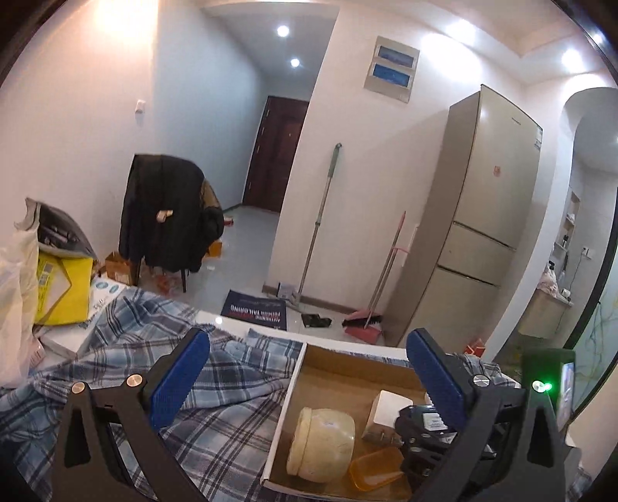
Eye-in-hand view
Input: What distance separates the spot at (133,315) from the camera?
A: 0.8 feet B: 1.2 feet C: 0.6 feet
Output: A
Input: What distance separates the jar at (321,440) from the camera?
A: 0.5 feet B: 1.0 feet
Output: A
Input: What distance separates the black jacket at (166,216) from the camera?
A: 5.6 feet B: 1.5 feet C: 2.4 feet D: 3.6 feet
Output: D
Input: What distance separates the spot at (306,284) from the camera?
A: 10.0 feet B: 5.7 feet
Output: B
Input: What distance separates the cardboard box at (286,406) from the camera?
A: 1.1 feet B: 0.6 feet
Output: B
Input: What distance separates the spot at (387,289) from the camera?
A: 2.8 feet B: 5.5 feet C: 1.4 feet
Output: B
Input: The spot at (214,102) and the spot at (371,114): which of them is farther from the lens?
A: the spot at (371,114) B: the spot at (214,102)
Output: B
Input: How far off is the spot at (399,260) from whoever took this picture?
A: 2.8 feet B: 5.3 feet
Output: B
